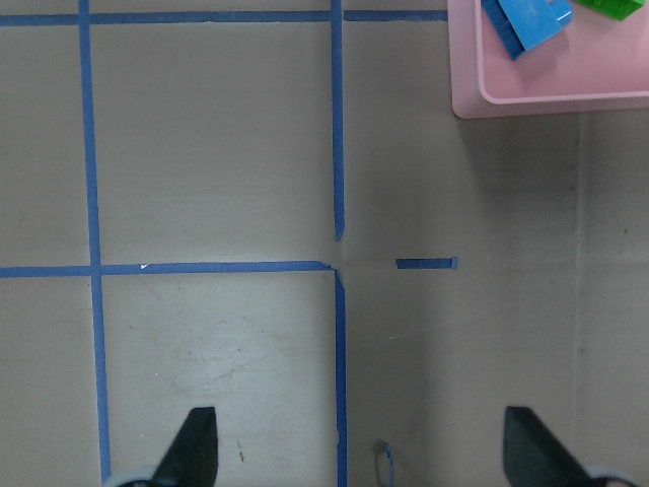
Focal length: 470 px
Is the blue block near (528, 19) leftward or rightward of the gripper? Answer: Right
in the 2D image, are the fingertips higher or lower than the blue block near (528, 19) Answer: Lower
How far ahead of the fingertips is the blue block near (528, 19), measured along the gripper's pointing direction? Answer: 288 mm
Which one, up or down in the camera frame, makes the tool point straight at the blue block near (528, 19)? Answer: Up
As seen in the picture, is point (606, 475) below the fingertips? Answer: Yes
